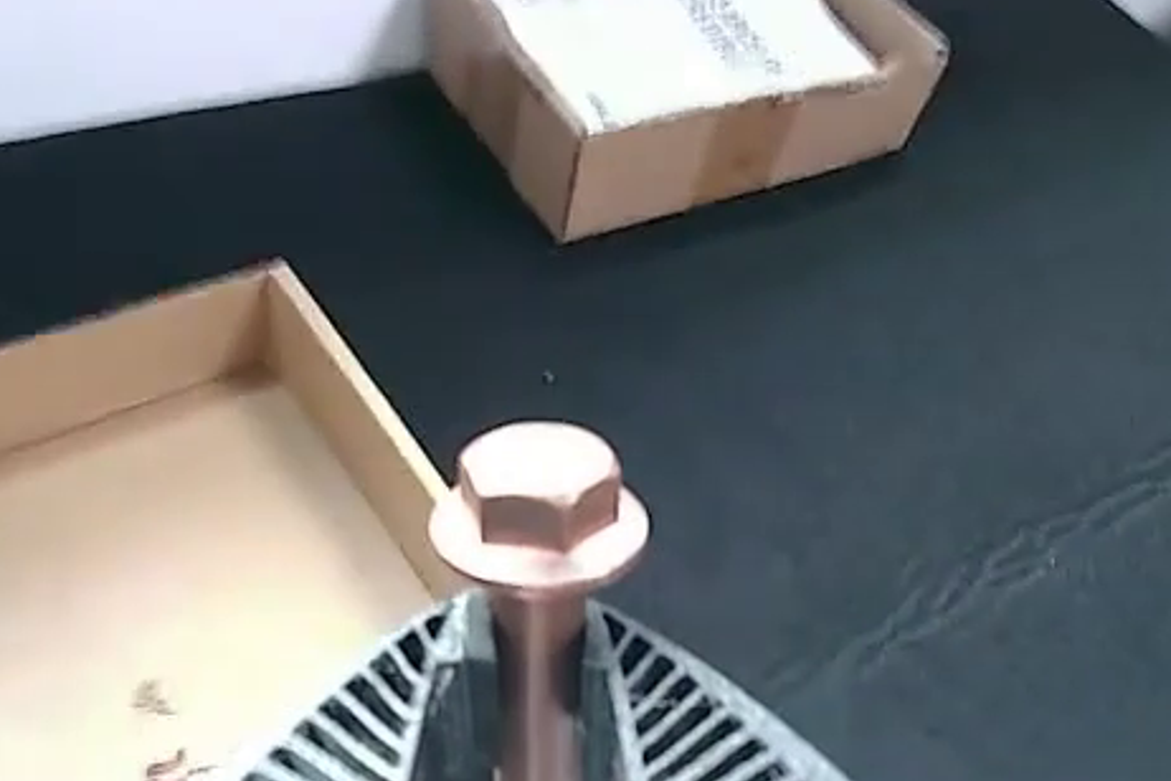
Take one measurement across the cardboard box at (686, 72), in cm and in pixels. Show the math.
Actual span ≈ 21.6 cm
Edges: (455, 104), (945, 38)
Span in pixels = sqrt((945 - 455)^2 + (104 - 38)^2) = 494 px
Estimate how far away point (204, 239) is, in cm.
39.4
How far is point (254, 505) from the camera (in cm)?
32.5
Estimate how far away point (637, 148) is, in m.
0.441
